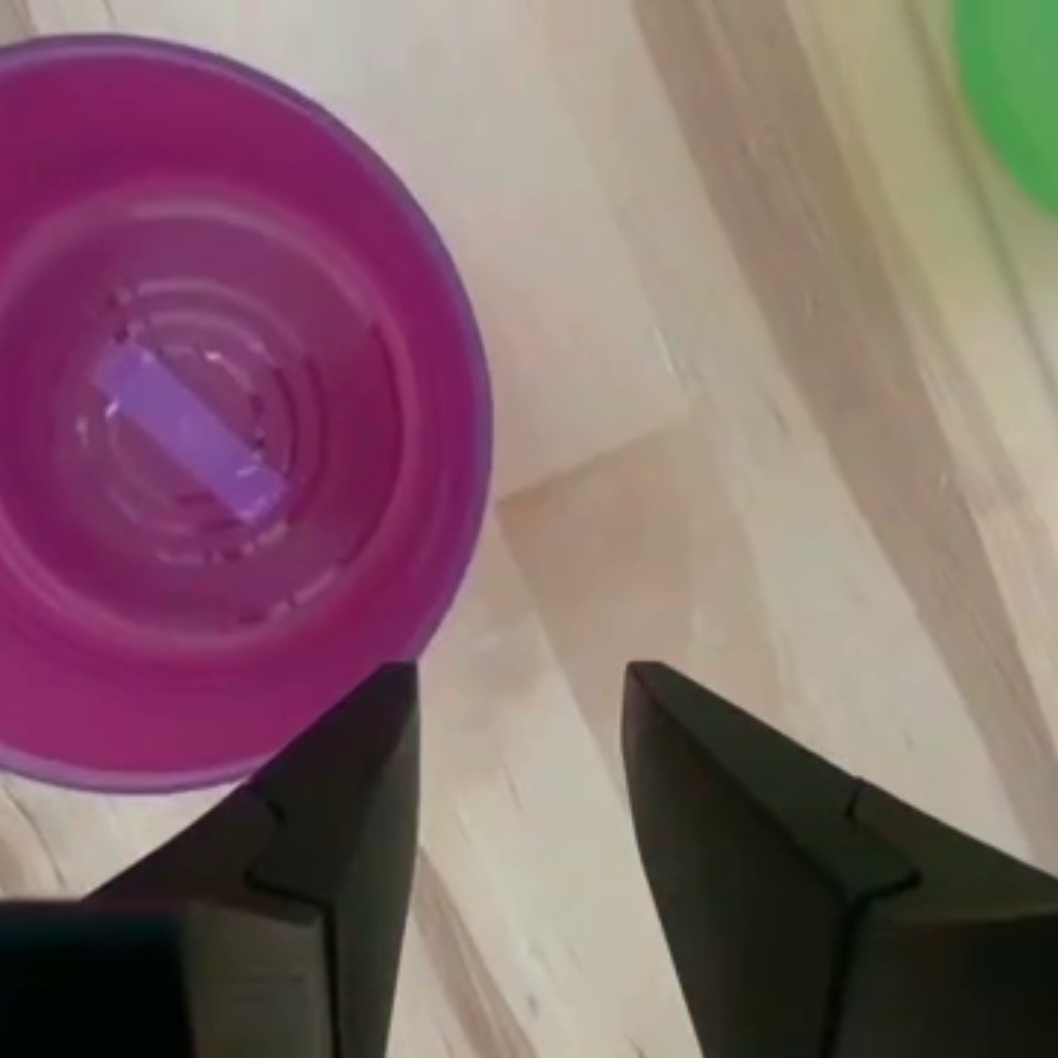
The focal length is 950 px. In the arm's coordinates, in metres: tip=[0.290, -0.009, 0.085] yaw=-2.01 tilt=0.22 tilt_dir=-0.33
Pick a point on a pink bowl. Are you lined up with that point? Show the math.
Pink bowl: pixel (116, 407)
Where the gripper would land: (504, 554)
Gap right in the image ≈ -0.080 m
Gap up in the image ≈ 0.032 m
Image right, in the arm's axes = (cos(yaw), sin(yaw)) = (cos(-2.01), sin(-2.01)) = (-0.425, -0.905)
Image up, in the arm's axes = (-sin(yaw), cos(yaw)) = (0.905, -0.425)
Move = gap right × image right + gap up × image up = -0.080 × (-0.425, -0.905) + 0.032 × (0.905, -0.425) = (0.063, 0.059) m
New position = tip + move = (0.290, -0.009) + (0.063, 0.059) = (0.353, 0.050) m
Distance to move = √(0.063² + 0.059²) = 0.086 m
Lined up (within 0.02 m)? 0.086 ≥ 0.02, so no
